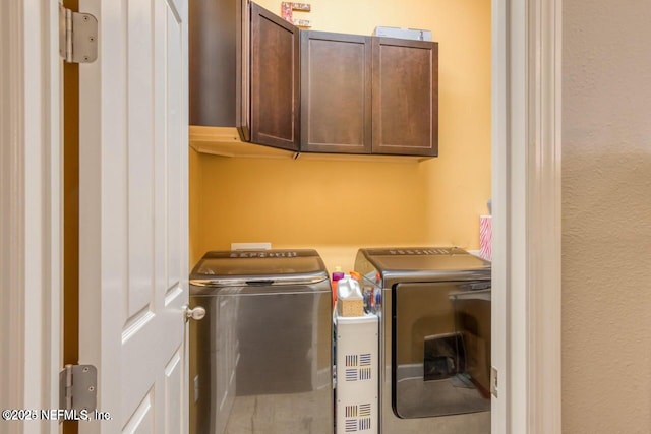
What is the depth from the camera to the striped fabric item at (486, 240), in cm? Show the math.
Opposite edges: (485, 215), (485, 259)
True size across the view ~ 31.6 cm
Size in the image = 259 - 215 = 44 px
Focal length ~ 320 px
Depth = focal length * true size / size in the image = 320 * 31.6 / 44 = 229.8 cm
